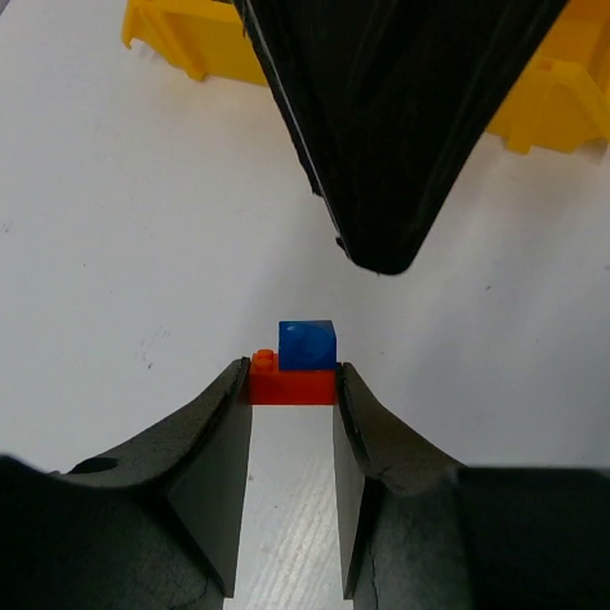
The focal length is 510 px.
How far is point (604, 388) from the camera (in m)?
0.277
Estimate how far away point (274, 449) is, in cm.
30.7
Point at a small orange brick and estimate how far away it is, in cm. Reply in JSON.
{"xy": [294, 384], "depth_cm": 13.9}
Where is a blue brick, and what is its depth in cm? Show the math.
Position in the image: (307, 343)
Opposite edges: (279, 345), (335, 345)
Span in pixels = 335 - 279 = 56 px
Actual span ~ 1.6 cm
Distance = focal length * actual span / span in pixels = 510 * 1.6 / 56 = 14.6 cm
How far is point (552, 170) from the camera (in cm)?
31.6
